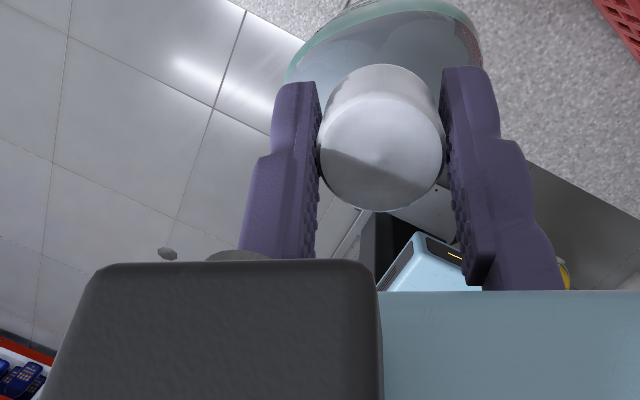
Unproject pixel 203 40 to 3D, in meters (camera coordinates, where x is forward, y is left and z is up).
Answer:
(1.443, 0.429, 0.587)

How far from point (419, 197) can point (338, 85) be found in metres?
0.041

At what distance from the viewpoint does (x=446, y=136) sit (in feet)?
0.327

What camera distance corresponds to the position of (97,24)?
1.466 metres

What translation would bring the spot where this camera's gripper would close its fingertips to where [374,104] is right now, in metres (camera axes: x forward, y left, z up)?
(-0.025, -0.012, -0.007)

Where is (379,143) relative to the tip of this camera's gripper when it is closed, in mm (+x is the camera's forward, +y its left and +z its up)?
(-21, -14, -15)

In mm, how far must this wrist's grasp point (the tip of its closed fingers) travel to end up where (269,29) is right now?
1415

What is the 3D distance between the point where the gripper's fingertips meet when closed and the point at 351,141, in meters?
0.026

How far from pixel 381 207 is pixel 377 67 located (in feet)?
0.132

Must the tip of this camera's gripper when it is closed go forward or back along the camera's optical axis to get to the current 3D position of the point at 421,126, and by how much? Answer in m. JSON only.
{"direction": "back", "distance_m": 0.024}

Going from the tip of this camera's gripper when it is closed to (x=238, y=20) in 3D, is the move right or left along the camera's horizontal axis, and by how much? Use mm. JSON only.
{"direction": "left", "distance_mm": 290}

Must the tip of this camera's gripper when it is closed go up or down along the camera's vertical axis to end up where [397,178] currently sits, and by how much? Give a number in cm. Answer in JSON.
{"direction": "down", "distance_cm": 2.4}

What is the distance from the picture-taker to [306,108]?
10.3 centimetres

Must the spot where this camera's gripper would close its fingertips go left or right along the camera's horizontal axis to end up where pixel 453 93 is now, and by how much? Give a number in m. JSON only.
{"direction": "right", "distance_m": 0.033}

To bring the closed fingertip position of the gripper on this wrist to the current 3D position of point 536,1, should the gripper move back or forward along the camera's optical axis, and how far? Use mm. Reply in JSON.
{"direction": "forward", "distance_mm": 398}

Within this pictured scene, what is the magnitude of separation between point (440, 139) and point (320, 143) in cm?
2.9

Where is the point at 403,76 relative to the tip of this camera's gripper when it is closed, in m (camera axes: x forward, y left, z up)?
(-0.011, -0.022, 0.004)

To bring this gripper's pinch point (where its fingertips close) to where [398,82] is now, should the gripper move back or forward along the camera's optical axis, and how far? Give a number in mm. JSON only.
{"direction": "back", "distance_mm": 18}

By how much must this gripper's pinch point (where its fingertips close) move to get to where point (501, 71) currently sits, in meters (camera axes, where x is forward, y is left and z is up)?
(0.444, -0.258, 0.154)

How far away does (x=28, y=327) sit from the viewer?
240.4 centimetres
